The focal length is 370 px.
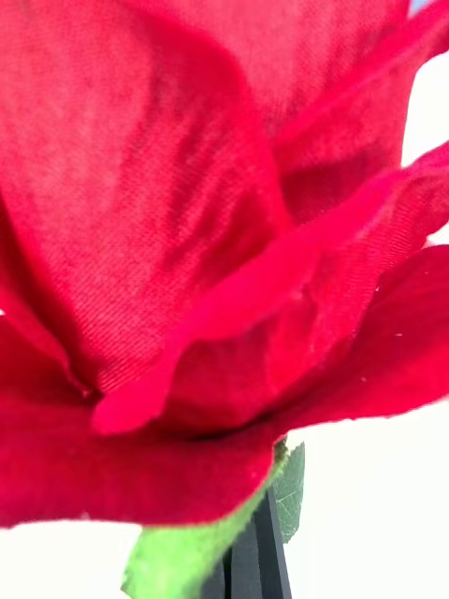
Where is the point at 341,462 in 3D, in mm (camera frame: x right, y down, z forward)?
(98, 130, 294)

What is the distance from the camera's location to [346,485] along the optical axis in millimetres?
290

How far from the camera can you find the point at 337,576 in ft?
0.911

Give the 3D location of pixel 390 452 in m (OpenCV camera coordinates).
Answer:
(0.136, 0.121, 0.291)

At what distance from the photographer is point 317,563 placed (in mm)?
281

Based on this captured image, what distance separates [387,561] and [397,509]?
0.038 meters

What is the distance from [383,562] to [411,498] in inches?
2.03

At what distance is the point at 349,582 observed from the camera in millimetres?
276

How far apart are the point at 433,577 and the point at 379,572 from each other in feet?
0.125

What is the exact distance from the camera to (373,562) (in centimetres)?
27.7

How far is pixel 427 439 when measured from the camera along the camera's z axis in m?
0.290

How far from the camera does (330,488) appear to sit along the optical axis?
0.291m

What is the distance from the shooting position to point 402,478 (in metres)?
0.286

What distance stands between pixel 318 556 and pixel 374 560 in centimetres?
4.2

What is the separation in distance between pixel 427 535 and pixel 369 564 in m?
0.050

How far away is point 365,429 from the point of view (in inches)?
11.68

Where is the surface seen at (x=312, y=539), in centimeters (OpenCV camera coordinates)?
(7.3, 18.7, 28.5)
